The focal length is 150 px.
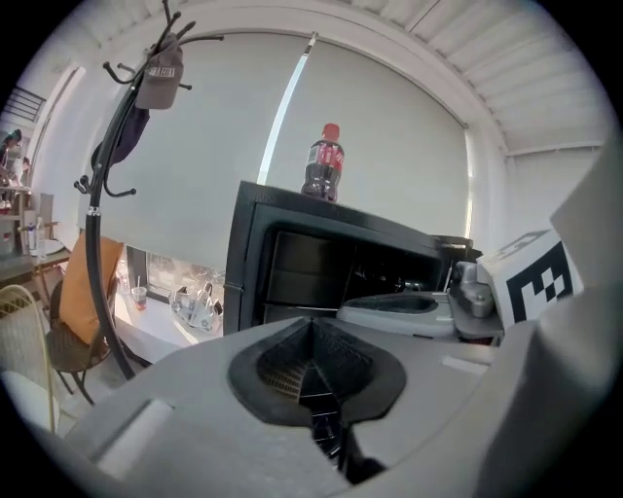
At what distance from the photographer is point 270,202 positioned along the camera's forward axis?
0.475 feet

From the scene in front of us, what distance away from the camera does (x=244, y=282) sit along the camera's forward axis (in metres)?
0.15

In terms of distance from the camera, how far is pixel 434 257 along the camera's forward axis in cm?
21.6

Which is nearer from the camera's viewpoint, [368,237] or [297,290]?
[368,237]

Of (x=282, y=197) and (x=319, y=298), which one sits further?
(x=319, y=298)

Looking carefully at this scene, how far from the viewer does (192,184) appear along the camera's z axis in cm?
59.4

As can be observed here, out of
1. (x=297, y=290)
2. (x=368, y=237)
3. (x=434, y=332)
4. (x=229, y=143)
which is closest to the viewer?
(x=434, y=332)

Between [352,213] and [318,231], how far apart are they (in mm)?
46

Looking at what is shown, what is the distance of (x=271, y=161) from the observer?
65.8 centimetres

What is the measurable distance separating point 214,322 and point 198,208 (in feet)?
1.94

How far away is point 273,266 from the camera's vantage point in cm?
46.2

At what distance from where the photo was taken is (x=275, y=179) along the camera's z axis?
0.68 m

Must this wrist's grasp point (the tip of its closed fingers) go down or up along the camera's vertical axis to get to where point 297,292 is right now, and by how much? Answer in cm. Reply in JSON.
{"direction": "down", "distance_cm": 10.0}

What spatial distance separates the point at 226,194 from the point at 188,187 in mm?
223

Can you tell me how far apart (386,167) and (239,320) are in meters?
1.01

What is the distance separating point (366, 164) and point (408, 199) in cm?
36.7

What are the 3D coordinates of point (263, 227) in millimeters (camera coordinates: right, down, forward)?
(-50, -22, 147)

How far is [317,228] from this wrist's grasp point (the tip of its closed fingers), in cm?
9.1

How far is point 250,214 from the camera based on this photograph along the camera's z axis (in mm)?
142

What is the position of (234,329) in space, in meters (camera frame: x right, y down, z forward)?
(-0.094, 0.099, 0.154)

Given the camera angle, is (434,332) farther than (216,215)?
No

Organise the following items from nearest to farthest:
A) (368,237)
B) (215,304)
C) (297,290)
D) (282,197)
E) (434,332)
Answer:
1. (434,332)
2. (282,197)
3. (368,237)
4. (297,290)
5. (215,304)

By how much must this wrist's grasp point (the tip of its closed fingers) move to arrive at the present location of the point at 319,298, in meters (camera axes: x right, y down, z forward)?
(0.022, 0.129, 0.406)

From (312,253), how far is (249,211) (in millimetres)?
357

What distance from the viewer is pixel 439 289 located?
8.93 inches

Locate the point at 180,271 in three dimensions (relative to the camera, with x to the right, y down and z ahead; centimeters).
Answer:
(-116.1, 21.3, 104.3)

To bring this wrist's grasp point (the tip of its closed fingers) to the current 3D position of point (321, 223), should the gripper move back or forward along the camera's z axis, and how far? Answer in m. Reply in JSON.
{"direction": "forward", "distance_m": 0.051}
